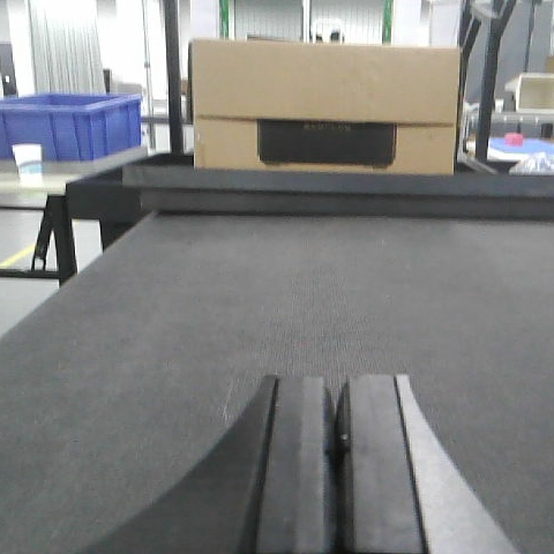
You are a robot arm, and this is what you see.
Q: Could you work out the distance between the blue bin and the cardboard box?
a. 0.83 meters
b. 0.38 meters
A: a
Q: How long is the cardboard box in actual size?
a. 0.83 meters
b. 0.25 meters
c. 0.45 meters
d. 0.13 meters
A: c
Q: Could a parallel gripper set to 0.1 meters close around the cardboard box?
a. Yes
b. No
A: b
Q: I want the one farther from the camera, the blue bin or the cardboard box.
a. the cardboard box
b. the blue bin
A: b
